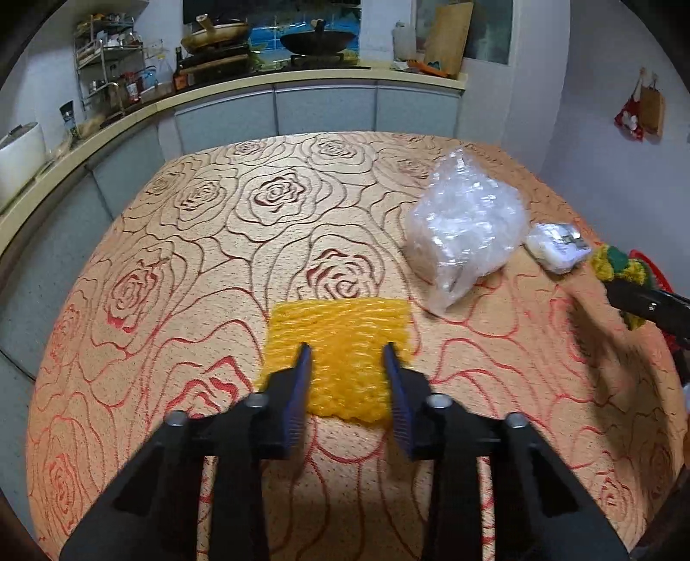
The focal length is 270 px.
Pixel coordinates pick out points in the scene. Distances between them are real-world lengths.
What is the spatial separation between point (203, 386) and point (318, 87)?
0.95m

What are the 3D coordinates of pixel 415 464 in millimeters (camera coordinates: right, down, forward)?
(33, 83, 101)

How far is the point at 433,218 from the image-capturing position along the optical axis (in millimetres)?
136

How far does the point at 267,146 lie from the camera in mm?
361

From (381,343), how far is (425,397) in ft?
0.16

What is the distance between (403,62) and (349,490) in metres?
1.60

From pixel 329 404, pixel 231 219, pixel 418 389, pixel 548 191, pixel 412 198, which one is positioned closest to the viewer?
pixel 418 389

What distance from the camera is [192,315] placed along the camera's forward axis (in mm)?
156

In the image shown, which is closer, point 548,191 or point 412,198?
point 412,198

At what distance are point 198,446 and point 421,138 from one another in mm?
491

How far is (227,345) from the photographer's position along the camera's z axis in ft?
0.47

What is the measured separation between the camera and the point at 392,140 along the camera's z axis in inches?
14.82

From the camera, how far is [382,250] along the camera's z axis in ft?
0.65

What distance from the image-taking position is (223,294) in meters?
0.17

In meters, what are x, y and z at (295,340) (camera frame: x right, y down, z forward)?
(-0.026, 0.028, 0.136)

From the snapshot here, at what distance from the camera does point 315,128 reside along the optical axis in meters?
0.84

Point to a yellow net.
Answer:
(341,332)
